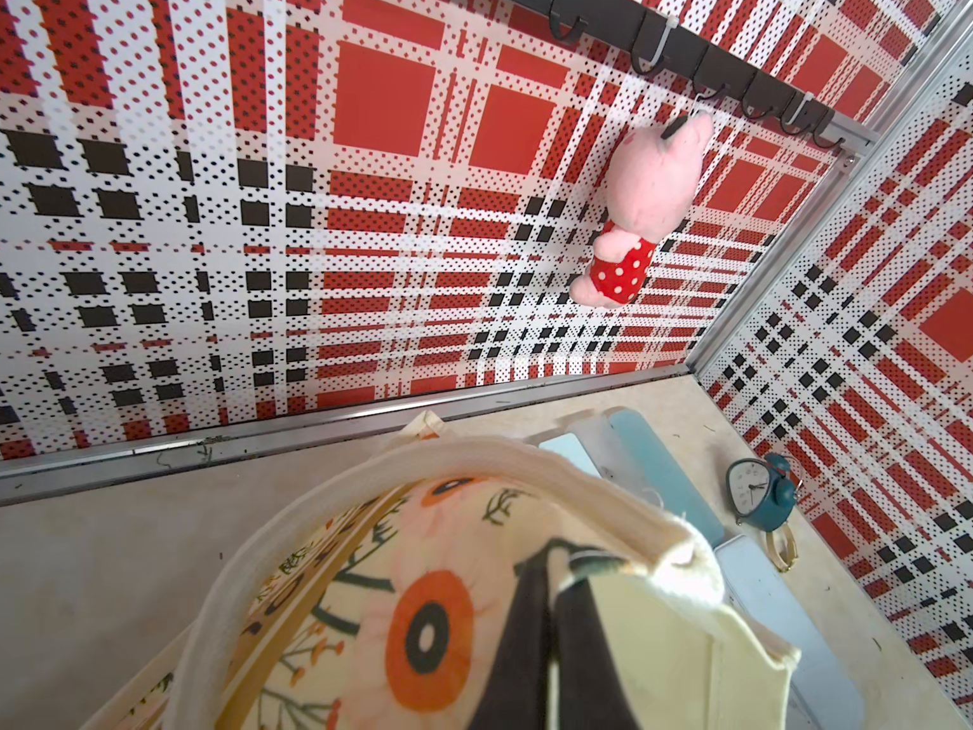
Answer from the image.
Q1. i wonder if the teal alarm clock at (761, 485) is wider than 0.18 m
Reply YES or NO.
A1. NO

